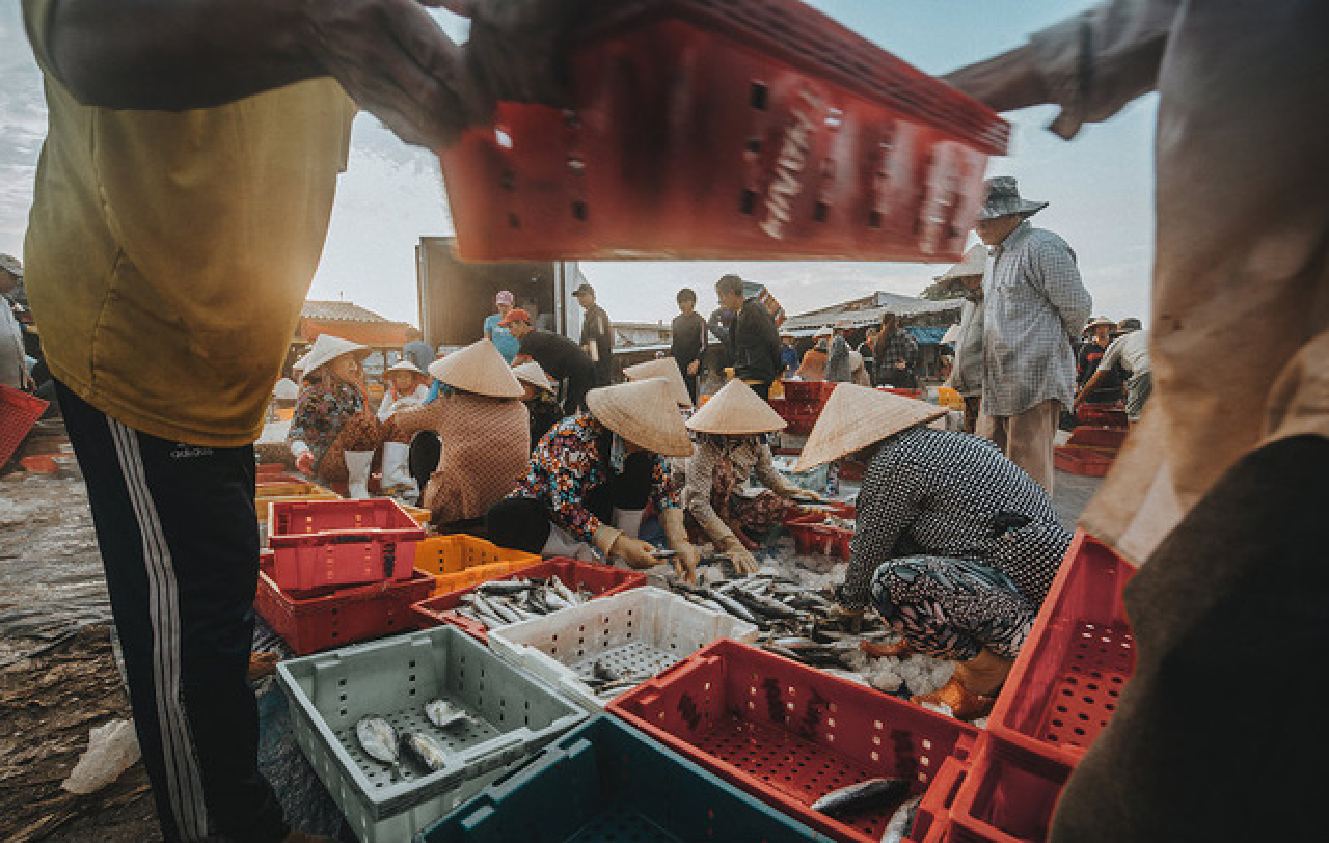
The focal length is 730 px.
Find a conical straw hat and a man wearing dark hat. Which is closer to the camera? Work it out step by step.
Conical straw hat: at (860, 422), depth ≈ 218.0 cm
Man wearing dark hat: at (1028, 331), depth ≈ 294.4 cm
Comparison: 218.0 < 294.4
Closer to the camera: conical straw hat
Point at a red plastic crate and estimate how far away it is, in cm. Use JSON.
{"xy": [1070, 659], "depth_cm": 164.2}
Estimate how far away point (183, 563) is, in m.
1.257
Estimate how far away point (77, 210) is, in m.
1.152
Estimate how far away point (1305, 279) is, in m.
0.730
